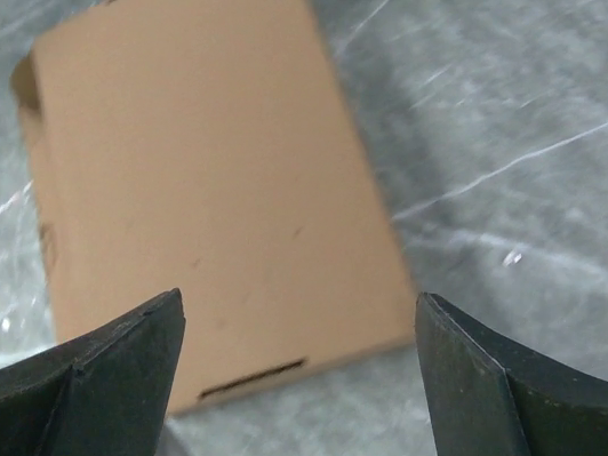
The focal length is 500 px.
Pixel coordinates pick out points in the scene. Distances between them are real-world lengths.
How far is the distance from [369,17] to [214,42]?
11.3 centimetres

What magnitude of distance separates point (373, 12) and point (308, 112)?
0.393 ft

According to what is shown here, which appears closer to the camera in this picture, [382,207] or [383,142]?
[382,207]

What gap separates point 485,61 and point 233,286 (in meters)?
0.21

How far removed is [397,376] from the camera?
28.6 cm

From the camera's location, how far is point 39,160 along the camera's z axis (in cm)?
39.2

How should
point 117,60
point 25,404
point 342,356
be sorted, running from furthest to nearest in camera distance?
1. point 117,60
2. point 342,356
3. point 25,404

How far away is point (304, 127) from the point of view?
0.877 ft

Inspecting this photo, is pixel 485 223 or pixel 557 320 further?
pixel 485 223

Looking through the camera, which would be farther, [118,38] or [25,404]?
[118,38]

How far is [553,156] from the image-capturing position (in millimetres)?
286

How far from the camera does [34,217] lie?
38.8 cm

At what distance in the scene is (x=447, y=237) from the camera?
0.29m

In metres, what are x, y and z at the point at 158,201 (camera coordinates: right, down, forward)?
(-0.082, -0.015, 0.284)

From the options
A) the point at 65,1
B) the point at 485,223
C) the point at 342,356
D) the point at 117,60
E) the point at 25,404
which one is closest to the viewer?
the point at 25,404

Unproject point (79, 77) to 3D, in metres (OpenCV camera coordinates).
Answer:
(-0.142, -0.095, 0.320)

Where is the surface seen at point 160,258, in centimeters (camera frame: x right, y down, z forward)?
(-7.9, 1.7, 27.6)

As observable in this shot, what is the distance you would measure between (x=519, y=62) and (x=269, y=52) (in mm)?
154

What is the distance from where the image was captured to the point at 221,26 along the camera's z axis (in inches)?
11.67

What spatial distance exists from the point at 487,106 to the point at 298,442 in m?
0.23

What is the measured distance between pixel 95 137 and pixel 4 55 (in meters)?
0.20

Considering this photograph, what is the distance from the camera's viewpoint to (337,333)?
239mm

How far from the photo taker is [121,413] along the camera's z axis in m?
0.10
